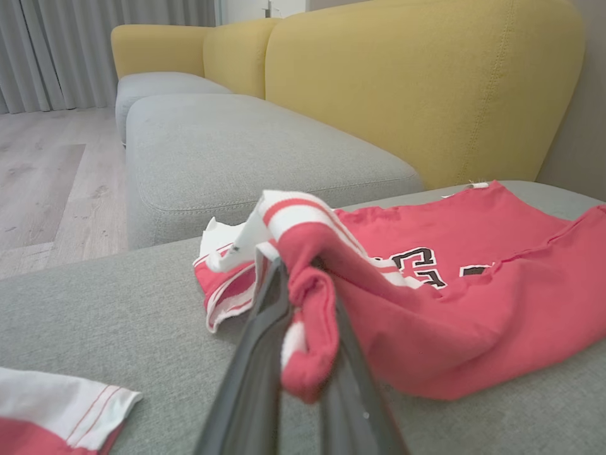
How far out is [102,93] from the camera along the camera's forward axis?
285.6cm

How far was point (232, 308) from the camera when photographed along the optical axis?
0.184 m

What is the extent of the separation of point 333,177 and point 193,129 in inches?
14.30

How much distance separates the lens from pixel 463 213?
0.352m

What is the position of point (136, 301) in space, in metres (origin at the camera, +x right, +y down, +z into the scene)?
(-0.117, 0.052, 0.210)

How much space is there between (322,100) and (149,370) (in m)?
1.010

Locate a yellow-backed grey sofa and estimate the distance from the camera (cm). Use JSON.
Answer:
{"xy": [417, 94], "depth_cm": 68.6}

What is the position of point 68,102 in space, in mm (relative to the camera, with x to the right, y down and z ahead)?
(-2153, -1149, 2760)

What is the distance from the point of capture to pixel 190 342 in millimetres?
177

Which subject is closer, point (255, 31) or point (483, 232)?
point (483, 232)

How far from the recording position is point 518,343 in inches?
6.92

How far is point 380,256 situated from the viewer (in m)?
0.264

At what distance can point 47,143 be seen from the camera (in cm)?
182.8

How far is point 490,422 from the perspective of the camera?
14.4 cm

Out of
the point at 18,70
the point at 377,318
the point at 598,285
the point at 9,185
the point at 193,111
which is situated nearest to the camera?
the point at 377,318

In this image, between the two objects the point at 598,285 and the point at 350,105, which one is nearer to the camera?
the point at 598,285

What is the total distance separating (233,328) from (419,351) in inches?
4.41

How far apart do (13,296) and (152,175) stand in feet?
1.081
